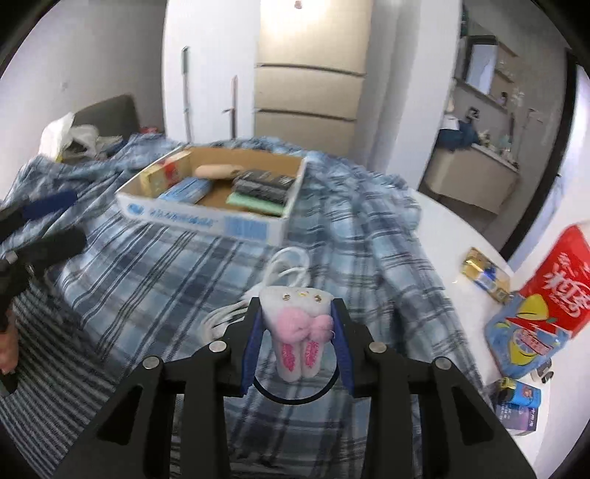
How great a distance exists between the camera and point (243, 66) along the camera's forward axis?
3.877 ft

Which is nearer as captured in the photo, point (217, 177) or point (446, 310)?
point (446, 310)

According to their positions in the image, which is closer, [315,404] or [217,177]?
[315,404]

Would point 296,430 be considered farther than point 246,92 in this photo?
No

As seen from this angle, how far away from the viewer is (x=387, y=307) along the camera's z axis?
174 millimetres

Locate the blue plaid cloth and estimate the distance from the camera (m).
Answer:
(155,265), 0.209 m

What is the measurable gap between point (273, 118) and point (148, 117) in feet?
8.653

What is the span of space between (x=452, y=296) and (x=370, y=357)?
0.224m

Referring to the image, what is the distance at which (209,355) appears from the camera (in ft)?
0.227

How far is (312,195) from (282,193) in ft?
0.331

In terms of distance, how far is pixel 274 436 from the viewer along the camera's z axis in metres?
0.113

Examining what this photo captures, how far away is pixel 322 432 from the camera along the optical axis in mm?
117

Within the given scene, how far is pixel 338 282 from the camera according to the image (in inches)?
8.58

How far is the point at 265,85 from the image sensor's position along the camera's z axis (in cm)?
89.4

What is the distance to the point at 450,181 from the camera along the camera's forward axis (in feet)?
3.726

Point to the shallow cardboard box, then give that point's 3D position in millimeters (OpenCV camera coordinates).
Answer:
(207,219), at (-95, -29, 234)

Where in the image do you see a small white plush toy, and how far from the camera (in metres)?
(295, 332), 0.096 metres

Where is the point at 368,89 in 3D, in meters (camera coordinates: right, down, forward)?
(0.514, -1.086, 1.234)

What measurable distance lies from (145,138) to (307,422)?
0.626m

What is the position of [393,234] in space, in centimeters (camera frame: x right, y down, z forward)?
(11.2, -1.3, 23.8)
